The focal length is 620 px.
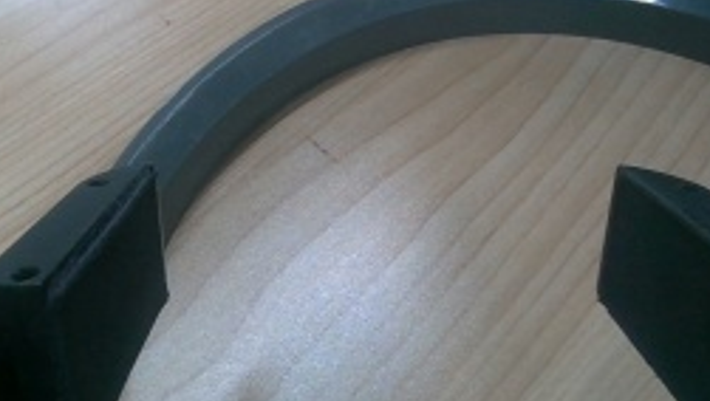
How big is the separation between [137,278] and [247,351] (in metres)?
0.06

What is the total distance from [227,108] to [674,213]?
0.388 feet

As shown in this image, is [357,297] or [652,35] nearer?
[357,297]

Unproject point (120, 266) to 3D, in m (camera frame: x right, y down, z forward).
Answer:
(-0.032, 0.009, 0.083)

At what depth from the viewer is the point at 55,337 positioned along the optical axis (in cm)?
6.7

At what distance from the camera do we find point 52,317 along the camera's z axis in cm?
6.6

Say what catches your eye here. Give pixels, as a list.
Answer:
- ring [408,7]

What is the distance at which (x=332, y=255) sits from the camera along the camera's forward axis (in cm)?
16.1

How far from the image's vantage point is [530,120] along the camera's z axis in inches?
7.24

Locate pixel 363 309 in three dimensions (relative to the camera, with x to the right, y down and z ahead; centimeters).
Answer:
(0.2, 2.7, 15.4)

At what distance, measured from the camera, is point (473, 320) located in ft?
0.50

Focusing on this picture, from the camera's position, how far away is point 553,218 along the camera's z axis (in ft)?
0.55

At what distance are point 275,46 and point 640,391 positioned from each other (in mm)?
130

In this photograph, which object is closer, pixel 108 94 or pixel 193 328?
pixel 193 328

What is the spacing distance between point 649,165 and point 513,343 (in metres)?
0.07

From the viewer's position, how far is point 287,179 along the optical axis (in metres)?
0.17

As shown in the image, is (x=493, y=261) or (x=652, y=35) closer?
(x=493, y=261)

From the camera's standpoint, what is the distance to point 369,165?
0.17 meters
